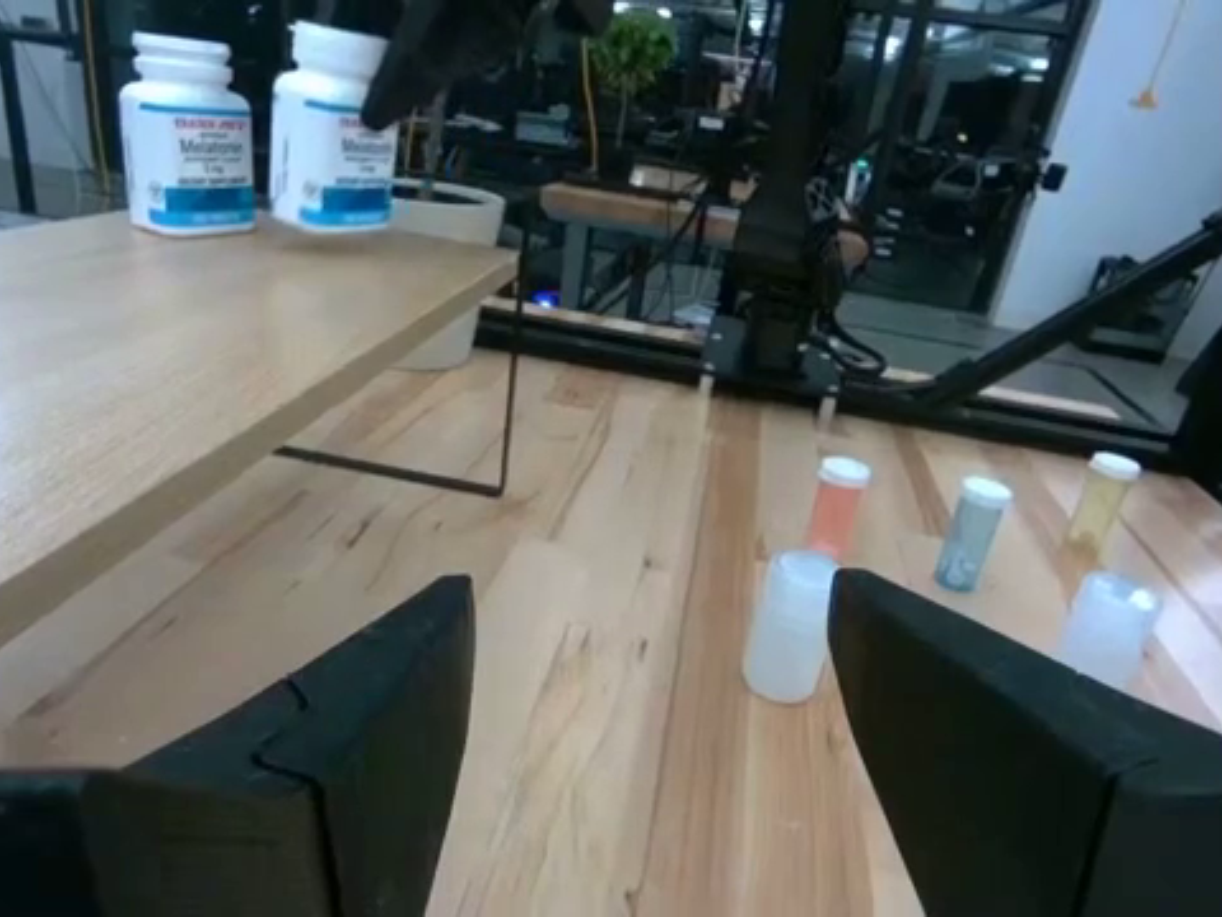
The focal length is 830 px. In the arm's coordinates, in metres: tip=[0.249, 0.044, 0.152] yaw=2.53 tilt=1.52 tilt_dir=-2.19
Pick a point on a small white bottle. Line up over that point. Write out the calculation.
Small white bottle: at (187, 118)
Where the gripper would land: below the image
Error right in the image: about -0.188 m
Error up in the image: about 0.297 m
Image right, in the arm's axes = (cos(yaw), sin(yaw)) = (cos(2.53), sin(2.53)) = (-0.819, 0.574)
Image up, in the arm's axes = (-sin(yaw), cos(yaw)) = (-0.574, -0.819)
Move = error right * image right + error up * image up = -0.188 * (-0.819, 0.574) + 0.297 * (-0.574, -0.819) = (-0.017, -0.351) m
Target = tip + move = (0.249, 0.044) + (-0.017, -0.351) = (0.232, -0.307) m
Distance to move = sqrt((-0.017)^2 + (-0.351)^2) = 0.351 m
Lined up to begin with (within 0.02 m)? 0.351 >= 0.02, so no
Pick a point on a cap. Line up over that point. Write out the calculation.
Cap: at (841, 472)
Where the gripper would land: below the image
Error right in the image: about 0.148 m
Error up in the image: about 0.320 m
Image right, in the arm's axes = (cos(yaw), sin(yaw)) = (cos(2.53), sin(2.53)) = (-0.819, 0.574)
Image up, in the arm's axes = (-sin(yaw), cos(yaw)) = (-0.574, -0.819)
Move = error right * image right + error up * image up = 0.148 * (-0.819, 0.574) + 0.320 * (-0.574, -0.819) = (-0.305, -0.177) m
Target = tip + move = (0.249, 0.044) + (-0.305, -0.177) = (-0.056, -0.133) m
Distance to move = sqrt((-0.305)^2 + (-0.177)^2) = 0.353 m
Lined up to begin with (within 0.02 m)? 0.353 >= 0.02, so no
